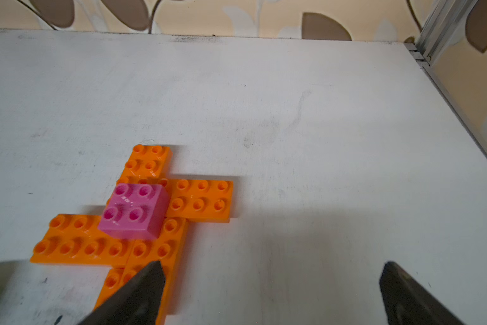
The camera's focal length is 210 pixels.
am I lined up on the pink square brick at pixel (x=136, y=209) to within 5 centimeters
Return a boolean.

false

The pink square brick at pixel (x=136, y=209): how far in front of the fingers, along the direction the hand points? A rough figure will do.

about 0.06 meters

